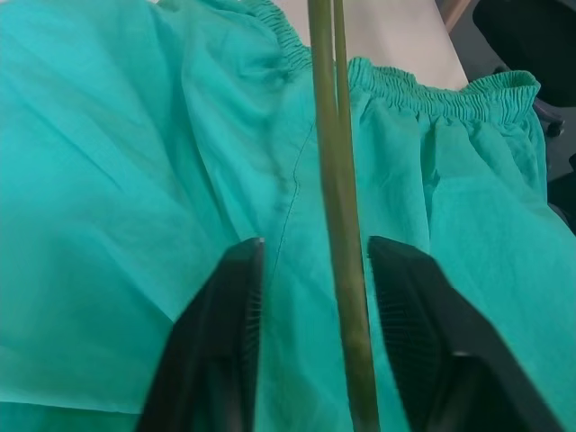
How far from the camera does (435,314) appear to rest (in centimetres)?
6.6

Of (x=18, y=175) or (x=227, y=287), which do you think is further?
(x=18, y=175)

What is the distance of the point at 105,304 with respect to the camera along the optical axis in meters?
0.12

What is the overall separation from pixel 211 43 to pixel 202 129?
47 mm

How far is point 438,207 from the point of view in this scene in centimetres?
18.5

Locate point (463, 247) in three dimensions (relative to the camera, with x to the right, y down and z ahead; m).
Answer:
(0.088, 0.015, 0.180)

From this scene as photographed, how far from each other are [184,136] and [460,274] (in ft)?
0.49

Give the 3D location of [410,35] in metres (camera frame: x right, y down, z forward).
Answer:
(0.102, -0.156, 0.299)

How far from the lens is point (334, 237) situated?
0.334 ft

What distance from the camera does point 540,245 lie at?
173 mm

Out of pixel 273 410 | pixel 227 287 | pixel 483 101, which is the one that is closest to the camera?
pixel 227 287

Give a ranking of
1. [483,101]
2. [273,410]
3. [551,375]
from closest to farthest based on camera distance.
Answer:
[273,410] < [551,375] < [483,101]

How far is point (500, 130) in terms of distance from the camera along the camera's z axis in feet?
0.76

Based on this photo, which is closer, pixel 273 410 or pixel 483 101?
pixel 273 410

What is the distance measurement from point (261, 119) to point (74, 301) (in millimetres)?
113

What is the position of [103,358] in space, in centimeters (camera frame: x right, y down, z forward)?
(-6.2, 4.7, 11.7)

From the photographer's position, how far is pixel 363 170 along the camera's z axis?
18.7 cm

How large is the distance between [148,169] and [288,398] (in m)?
0.10

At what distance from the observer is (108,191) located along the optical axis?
0.446ft

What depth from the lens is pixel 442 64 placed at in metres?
0.29

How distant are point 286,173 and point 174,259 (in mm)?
62

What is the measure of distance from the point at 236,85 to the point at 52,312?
12.2 cm
